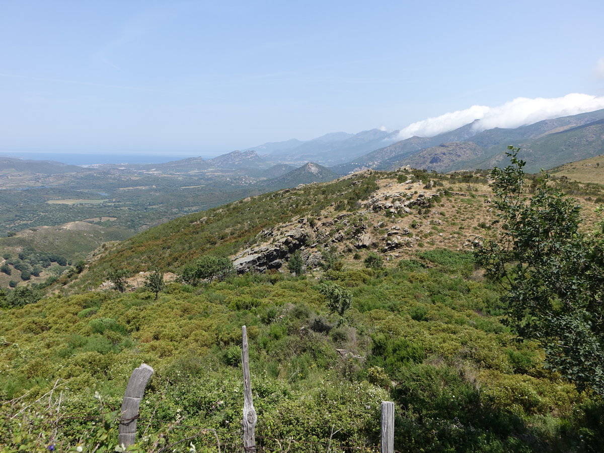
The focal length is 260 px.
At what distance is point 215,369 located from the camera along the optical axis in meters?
7.75

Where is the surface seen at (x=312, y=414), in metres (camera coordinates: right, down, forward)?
(0.20, 3.73, 5.15)

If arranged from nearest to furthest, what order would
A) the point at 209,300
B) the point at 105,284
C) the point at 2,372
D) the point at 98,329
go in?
the point at 2,372 < the point at 98,329 < the point at 209,300 < the point at 105,284

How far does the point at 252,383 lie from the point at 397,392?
3.55 metres

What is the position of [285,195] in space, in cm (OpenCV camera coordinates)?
(-344, -642, 5309)

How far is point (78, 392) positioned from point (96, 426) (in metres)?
3.26

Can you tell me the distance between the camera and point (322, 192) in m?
46.3

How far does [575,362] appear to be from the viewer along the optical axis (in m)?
3.79

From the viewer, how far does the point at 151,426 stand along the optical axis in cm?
487

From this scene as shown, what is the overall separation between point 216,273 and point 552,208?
2119 centimetres

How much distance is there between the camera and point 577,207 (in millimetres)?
4570

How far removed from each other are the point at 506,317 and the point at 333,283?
8.36m

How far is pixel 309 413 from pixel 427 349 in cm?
455

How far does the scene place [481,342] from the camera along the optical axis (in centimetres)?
814

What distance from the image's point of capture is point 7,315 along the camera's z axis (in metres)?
14.0

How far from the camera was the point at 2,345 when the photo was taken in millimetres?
9578

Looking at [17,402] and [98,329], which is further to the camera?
[98,329]

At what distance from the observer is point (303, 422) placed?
16.4 ft

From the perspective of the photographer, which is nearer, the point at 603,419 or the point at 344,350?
the point at 603,419

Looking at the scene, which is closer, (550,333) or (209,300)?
(550,333)

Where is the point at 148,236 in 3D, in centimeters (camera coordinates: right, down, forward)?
(-2887, 185, 4900)

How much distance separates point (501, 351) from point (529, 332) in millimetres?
4222

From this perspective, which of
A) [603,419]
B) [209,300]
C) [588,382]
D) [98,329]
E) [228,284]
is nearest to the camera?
[588,382]
